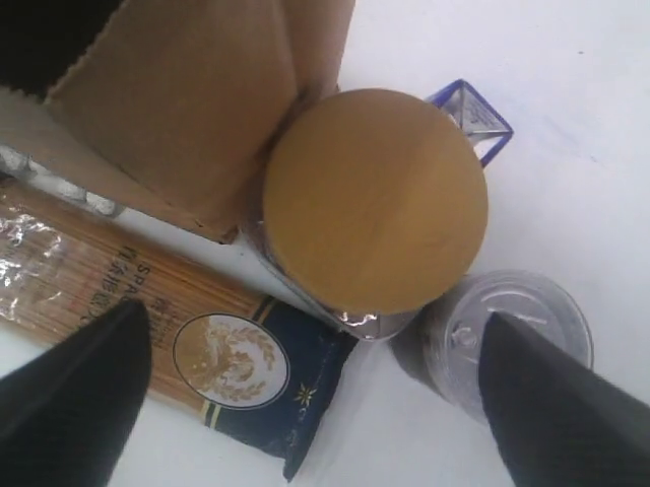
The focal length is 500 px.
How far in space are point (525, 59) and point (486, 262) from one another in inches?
6.71

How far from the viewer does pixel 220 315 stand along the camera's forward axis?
32.5 cm

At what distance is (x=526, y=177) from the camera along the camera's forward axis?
0.380 m

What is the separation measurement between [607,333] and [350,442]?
0.195 meters

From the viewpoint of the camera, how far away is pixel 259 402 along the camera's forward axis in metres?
0.312

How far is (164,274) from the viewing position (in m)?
0.334

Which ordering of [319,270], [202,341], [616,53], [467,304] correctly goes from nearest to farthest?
[319,270] → [467,304] → [202,341] → [616,53]

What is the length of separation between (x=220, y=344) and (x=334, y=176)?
165 millimetres

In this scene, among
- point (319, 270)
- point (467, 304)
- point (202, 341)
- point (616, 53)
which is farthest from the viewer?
point (616, 53)

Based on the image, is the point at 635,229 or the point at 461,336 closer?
the point at 461,336

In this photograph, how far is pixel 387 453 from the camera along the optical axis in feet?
1.090

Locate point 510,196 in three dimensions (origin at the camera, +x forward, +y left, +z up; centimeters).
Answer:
(37.6, -14.1, 1.9)

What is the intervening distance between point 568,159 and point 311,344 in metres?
0.239

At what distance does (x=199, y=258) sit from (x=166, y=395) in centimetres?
9.2

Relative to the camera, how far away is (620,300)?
0.361 m

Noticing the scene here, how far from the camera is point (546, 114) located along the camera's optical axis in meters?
0.393

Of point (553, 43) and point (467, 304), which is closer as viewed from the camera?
point (467, 304)

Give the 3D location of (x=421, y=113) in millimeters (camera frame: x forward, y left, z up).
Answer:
(213, -42, 46)

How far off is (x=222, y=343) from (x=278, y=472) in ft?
0.300

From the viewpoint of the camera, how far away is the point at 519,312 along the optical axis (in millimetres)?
240

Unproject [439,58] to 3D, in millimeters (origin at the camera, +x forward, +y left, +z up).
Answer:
(402, -93, 131)

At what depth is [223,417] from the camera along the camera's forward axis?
309 millimetres

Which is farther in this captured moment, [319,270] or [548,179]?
[548,179]
